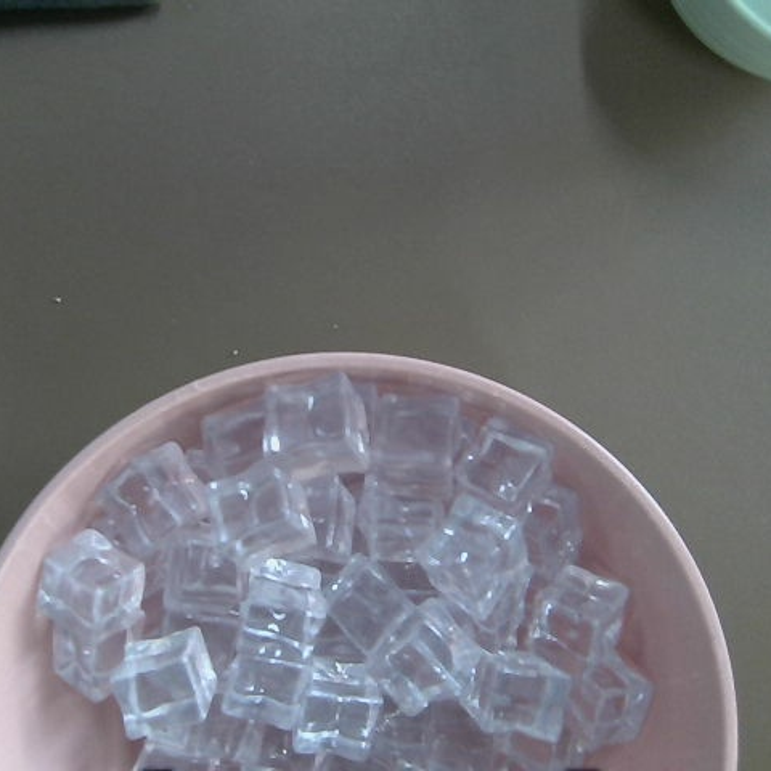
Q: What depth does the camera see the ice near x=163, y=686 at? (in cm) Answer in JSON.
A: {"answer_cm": 21.8}
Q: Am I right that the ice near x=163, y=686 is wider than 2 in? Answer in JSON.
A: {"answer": false}
